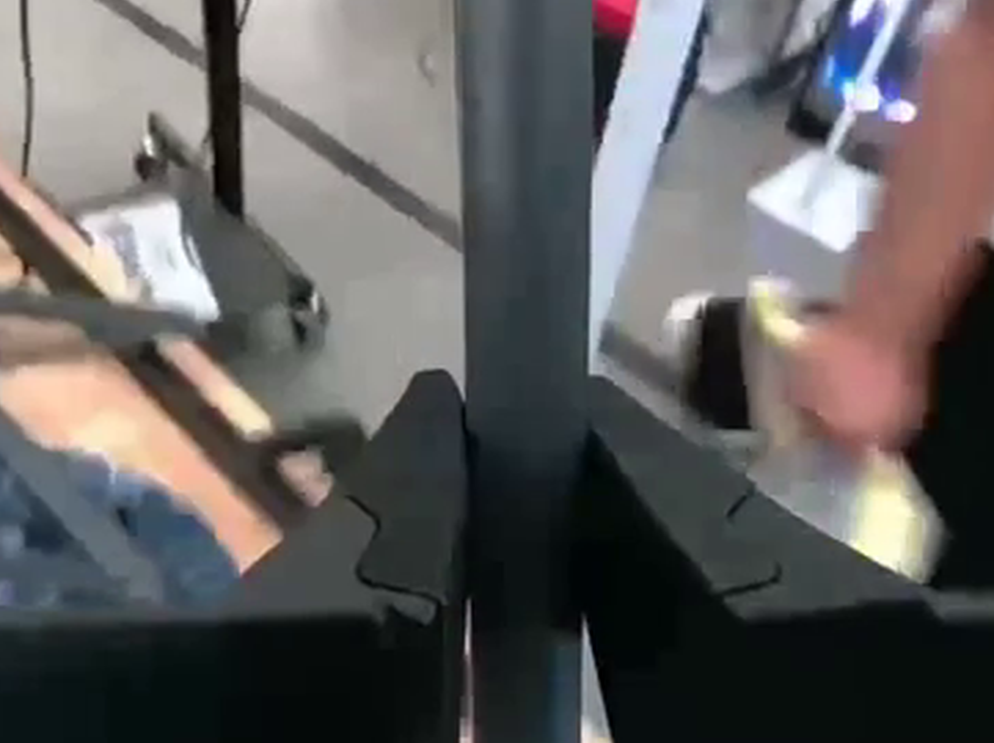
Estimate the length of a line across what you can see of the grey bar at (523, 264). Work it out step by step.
Real size ~ 1.1 cm
Opposite edges: (463, 264), (587, 264)
Size in the image = 587 - 463 = 124 px
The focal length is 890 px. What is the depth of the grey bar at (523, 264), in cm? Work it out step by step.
Depth = focal length * real size / size in the image = 890 * 1.1 / 124 = 7.9 cm
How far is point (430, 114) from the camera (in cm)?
219.2
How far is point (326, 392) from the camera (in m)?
1.509
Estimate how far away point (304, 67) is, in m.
2.314
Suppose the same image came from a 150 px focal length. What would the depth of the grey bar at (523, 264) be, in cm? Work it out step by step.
Depth = focal length * real size / size in the image = 150 * 1.1 / 124 = 1.3 cm
